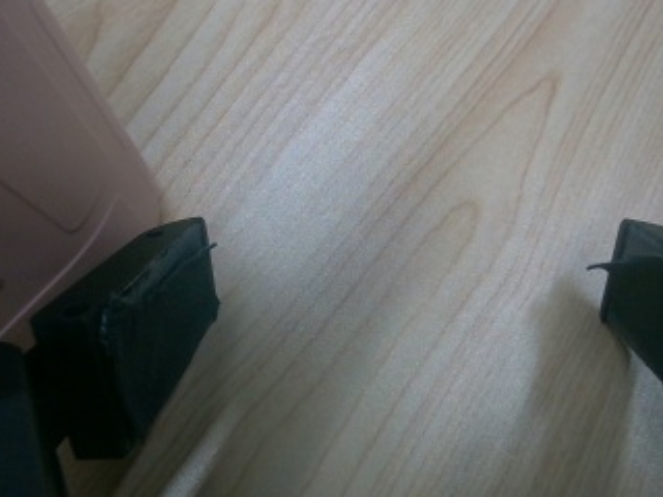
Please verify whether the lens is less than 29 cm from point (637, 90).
yep
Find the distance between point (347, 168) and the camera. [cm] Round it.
~11 cm
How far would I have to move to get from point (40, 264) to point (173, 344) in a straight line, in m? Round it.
~0.02 m
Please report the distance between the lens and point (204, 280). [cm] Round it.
~9 cm
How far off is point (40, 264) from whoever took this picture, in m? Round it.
~0.07 m
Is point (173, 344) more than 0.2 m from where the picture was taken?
nope
